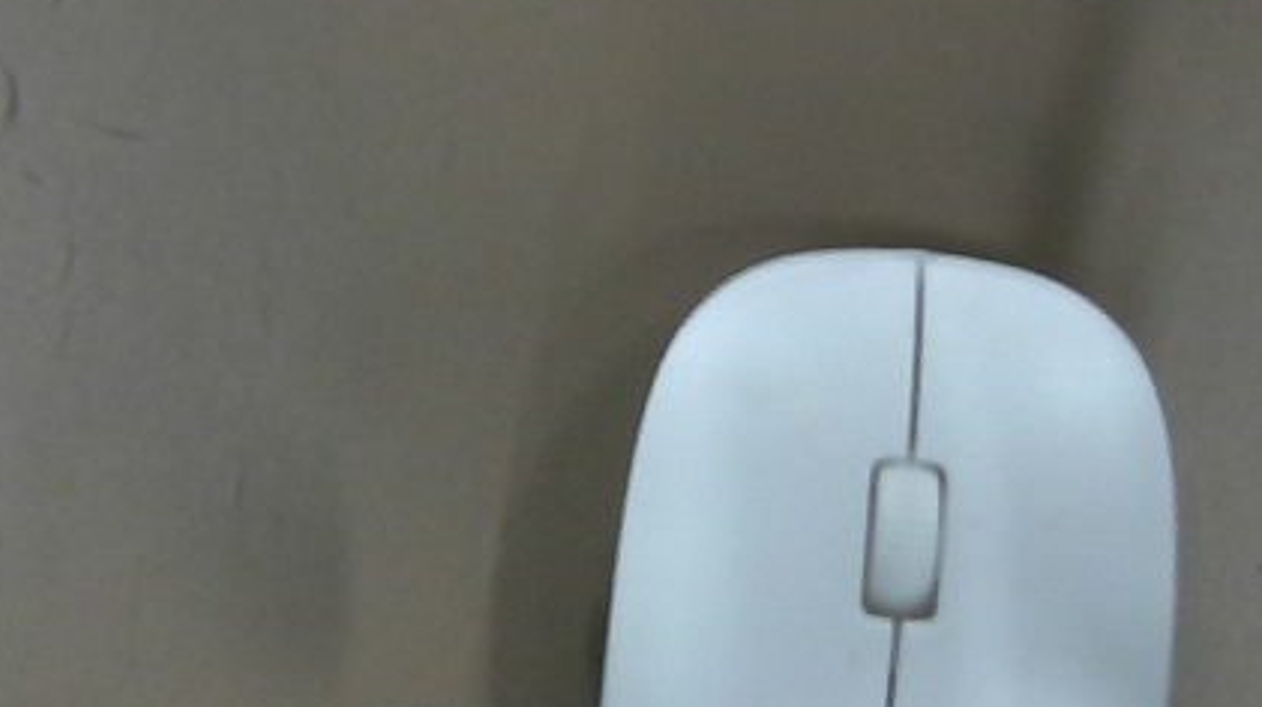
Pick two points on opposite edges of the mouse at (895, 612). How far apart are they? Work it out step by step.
Actual size ≈ 6.0 cm
Edge pixels: (613, 598), (1170, 626)
Size in the image = √((1170 - 613)² + (626 - 598)²) = 558 px
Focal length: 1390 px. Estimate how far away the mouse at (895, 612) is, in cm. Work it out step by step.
Distance from the camera = focal length × actual size / size in the image = 1390 × 6.0 / 558 = 14.9 cm
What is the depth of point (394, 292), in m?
0.158
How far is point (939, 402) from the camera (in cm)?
14.7
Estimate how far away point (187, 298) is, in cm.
15.8
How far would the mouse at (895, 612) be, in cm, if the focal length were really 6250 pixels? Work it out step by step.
Distance from the camera = focal length × actual size / size in the image = 6250 × 6.0 / 558 = 67.2 cm
